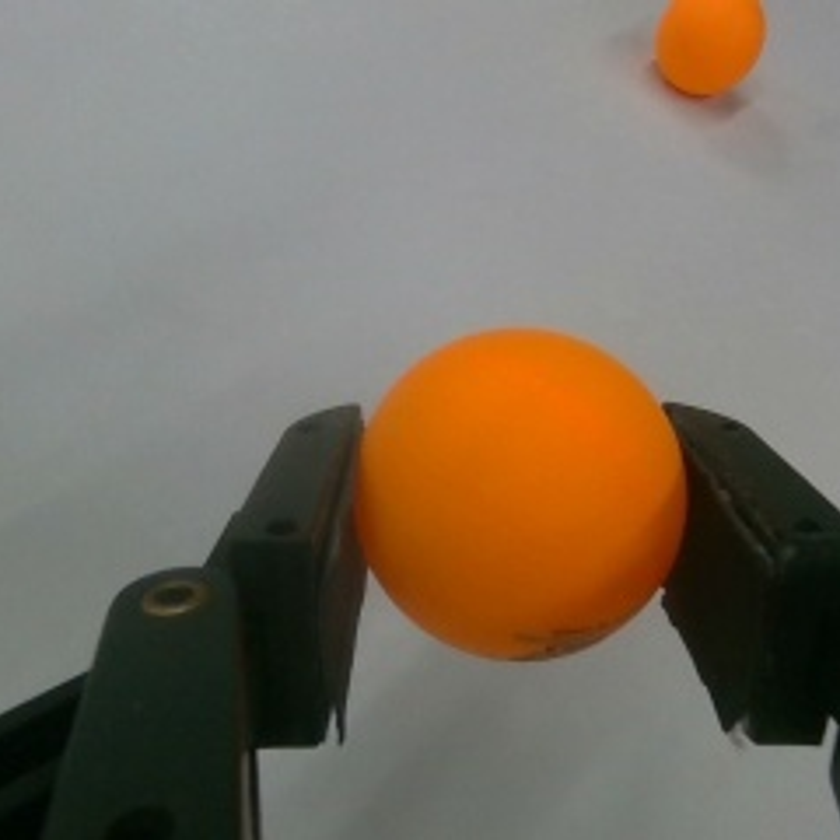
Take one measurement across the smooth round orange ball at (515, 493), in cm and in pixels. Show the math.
True size: about 3.5 cm
Edges: (358, 493), (684, 493)
Size in pixels = 684 - 358 = 326 px
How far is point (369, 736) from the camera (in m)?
0.15
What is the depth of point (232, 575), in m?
0.07
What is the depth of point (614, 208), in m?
0.26
